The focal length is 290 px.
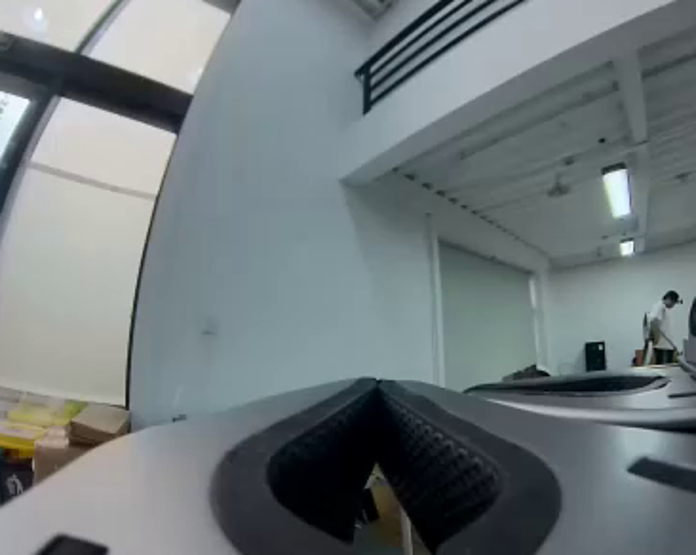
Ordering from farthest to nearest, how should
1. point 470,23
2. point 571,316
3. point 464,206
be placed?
point 571,316 → point 464,206 → point 470,23

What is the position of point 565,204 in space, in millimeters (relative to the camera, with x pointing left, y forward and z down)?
(-2530, 2729, -800)

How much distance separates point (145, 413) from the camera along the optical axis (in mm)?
1168

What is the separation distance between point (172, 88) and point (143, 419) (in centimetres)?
198.2

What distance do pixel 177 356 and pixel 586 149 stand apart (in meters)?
3.15

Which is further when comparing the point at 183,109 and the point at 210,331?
the point at 183,109

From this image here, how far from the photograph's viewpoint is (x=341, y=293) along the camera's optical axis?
199.4 centimetres

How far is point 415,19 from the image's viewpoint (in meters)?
1.86

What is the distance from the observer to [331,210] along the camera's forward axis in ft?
6.66

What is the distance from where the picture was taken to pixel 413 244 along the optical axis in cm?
259.5

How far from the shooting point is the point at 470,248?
3516 mm

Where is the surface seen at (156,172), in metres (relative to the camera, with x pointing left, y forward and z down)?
(1.233, 1.587, -0.638)

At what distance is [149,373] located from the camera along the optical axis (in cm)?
121.2

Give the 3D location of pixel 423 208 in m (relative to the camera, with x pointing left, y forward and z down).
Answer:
(-0.736, 2.687, -0.677)

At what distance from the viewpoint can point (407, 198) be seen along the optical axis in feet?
8.22

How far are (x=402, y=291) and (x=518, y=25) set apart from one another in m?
2.05

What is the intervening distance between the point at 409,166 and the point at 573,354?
5.39 m

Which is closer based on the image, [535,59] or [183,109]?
[535,59]

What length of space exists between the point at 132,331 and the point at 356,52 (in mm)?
3143

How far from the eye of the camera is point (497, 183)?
249.3cm

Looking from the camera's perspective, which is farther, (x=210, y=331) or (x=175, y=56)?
(x=175, y=56)

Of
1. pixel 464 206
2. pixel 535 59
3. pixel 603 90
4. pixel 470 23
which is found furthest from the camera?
pixel 464 206

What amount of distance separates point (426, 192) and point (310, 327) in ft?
5.74
